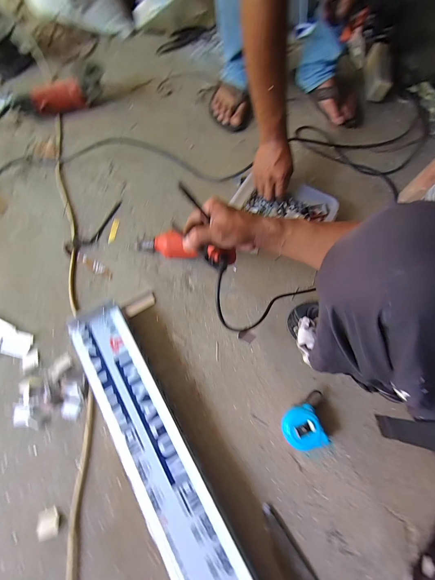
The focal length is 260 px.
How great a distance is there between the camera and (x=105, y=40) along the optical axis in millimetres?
903

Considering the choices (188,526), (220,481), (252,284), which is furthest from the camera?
(252,284)

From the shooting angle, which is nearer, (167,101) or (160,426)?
(160,426)

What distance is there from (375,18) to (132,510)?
166.7cm

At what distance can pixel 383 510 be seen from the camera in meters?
0.43

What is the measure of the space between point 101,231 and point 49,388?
0.36 metres

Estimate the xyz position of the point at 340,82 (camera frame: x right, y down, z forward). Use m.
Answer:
(0.370, -0.622, 0.768)

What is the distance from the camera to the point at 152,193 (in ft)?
2.15

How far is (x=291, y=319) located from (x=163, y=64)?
959 mm

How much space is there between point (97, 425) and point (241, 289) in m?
0.39

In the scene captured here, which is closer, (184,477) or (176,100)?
(184,477)

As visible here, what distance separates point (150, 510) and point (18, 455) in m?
0.27

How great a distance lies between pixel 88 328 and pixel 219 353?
0.26 metres

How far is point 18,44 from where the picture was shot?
0.79 m

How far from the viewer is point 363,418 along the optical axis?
1.579 feet

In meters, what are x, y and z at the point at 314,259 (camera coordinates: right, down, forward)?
(0.159, -0.050, 0.423)

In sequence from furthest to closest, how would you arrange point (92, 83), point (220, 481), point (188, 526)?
point (92, 83), point (220, 481), point (188, 526)

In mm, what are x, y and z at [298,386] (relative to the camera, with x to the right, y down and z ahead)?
(158, 190, 502)

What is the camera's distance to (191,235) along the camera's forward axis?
1.213ft

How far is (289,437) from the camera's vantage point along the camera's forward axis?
452 mm

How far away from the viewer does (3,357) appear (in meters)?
0.52

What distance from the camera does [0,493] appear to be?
0.44 meters
